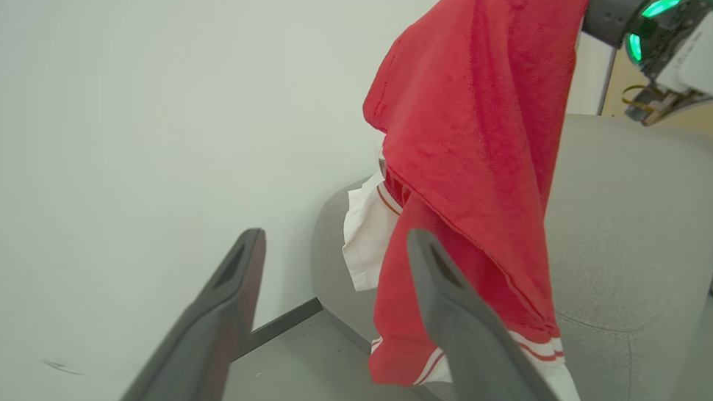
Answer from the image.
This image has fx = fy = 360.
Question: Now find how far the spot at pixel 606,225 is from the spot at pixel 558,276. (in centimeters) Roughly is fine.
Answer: I'd say 15 centimeters.

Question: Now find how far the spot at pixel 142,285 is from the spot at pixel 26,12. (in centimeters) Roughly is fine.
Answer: I'd say 41 centimeters.

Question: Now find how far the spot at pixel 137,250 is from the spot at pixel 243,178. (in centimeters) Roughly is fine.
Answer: I'd say 20 centimeters.

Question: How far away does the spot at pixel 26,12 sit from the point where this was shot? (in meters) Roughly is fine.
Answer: Looks like 0.38 meters.

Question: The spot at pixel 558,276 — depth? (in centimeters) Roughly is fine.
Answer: 43 centimeters, roughly.

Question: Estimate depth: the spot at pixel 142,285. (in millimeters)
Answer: 578 millimeters, roughly.

